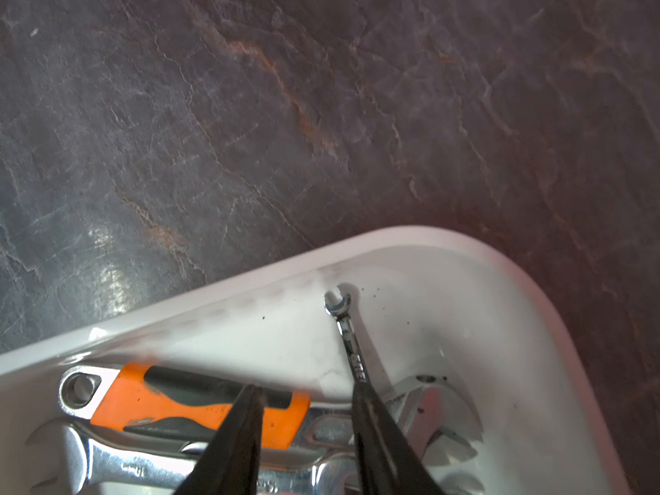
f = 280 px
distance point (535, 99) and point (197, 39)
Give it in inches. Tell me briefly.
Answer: About 8.0 inches apart.
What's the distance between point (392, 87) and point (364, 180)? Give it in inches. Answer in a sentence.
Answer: They're about 2.2 inches apart.
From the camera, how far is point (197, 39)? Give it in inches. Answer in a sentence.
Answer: Its depth is about 6.3 inches.
